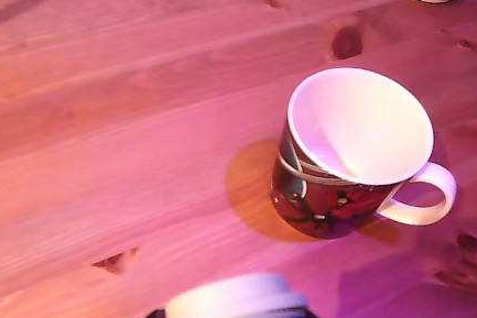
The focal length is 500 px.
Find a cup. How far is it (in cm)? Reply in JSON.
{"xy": [357, 132], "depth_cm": 32.6}
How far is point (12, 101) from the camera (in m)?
0.355
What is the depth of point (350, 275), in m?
0.318
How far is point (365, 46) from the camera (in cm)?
42.5
